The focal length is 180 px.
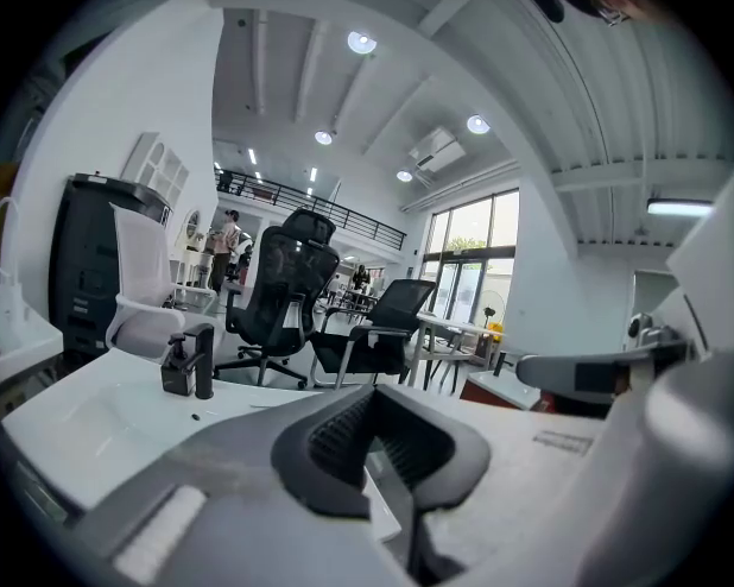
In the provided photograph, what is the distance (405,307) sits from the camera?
3.568 ft

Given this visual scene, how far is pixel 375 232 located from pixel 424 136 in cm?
353.6

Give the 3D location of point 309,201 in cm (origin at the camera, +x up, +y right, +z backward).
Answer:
(315.8, -197.6, -558.0)

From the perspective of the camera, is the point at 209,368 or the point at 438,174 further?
the point at 438,174

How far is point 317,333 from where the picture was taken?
1152 millimetres

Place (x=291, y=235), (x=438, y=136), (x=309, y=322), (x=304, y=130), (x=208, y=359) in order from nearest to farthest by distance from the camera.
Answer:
1. (x=208, y=359)
2. (x=291, y=235)
3. (x=309, y=322)
4. (x=438, y=136)
5. (x=304, y=130)

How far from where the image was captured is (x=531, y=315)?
2628 mm

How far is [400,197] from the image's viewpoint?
648.3cm

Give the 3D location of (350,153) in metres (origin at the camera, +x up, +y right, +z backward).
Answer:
(4.871, -0.565, -5.290)

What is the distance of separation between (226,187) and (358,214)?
470.9 cm

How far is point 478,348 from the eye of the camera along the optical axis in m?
3.202

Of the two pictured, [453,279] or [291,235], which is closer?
[291,235]

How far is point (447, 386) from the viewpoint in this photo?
1750 mm

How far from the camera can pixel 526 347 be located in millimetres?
2574

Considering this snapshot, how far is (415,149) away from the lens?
412.8cm

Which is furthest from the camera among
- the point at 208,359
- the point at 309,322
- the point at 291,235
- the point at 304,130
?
the point at 304,130

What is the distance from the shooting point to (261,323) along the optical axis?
2.875ft

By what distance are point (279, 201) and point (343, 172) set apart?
2.411 m

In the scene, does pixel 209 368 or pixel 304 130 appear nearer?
pixel 209 368

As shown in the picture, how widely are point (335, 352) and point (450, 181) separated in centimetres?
585.2

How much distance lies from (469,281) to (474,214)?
2007 mm

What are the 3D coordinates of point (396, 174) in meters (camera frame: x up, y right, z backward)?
(4.432, 1.073, -5.858)

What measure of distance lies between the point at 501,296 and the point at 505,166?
2988mm
